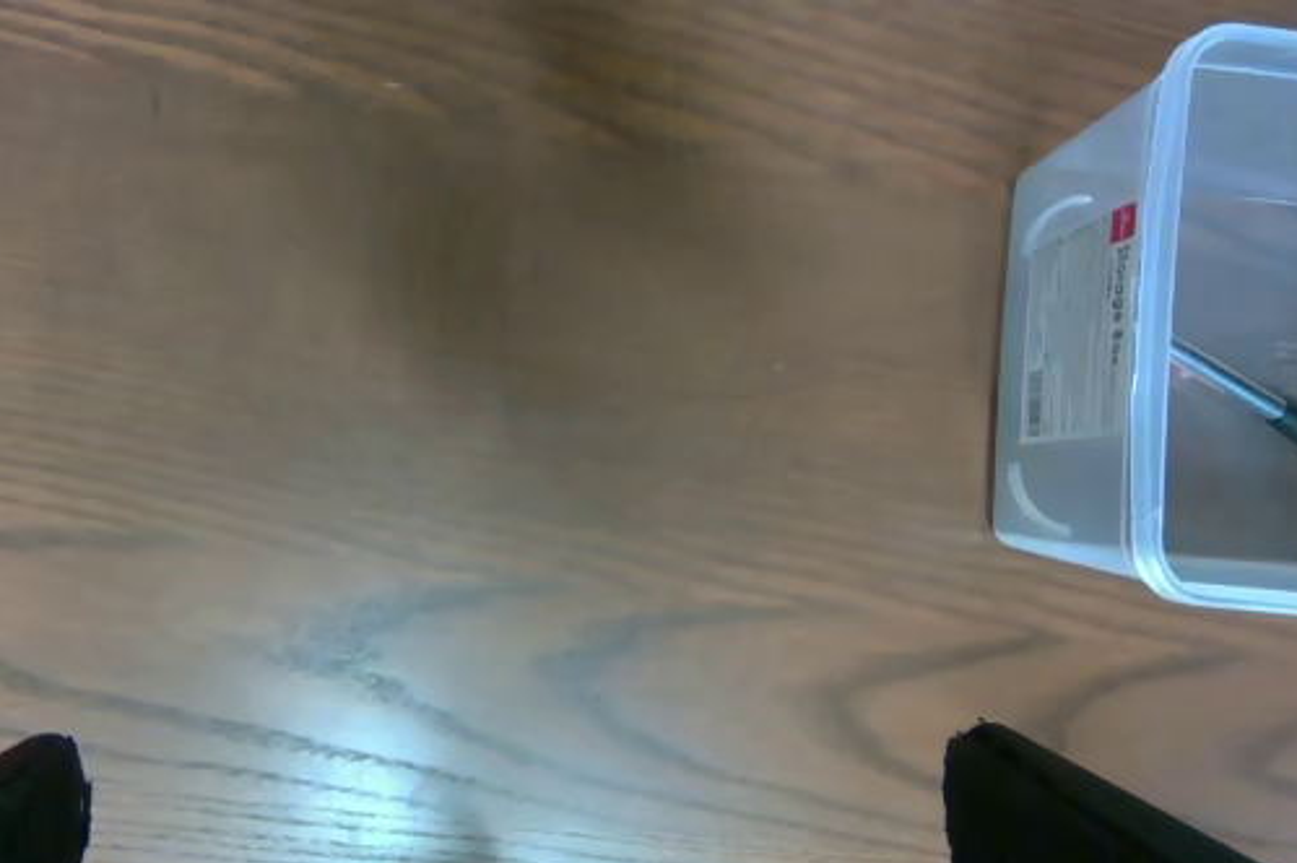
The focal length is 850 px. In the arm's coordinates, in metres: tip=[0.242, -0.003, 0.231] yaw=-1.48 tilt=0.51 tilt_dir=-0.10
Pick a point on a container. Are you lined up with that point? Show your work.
Container: pixel (1092, 352)
Spot straight below the gripper: (475, 579)
Gap right in the image: about 0.213 m
Gap up in the image: about 0.085 m
Image right, in the arm's axes = (cos(yaw), sin(yaw)) = (cos(-1.48), sin(-1.48)) = (0.091, -0.996)
Image up, in the arm's axes = (-sin(yaw), cos(yaw)) = (0.996, 0.091)
Move = gap right * image right + gap up * image up = 0.213 * (0.091, -0.996) + 0.085 * (0.996, 0.091) = (0.104, -0.204) m
Target = tip + move = (0.242, -0.003) + (0.104, -0.204) = (0.346, -0.207) m
Length of the move = sqrt(0.104^2 + (-0.204)^2) = 0.229 m
Lined up (within 0.02 m)? 0.229 >= 0.02, so no
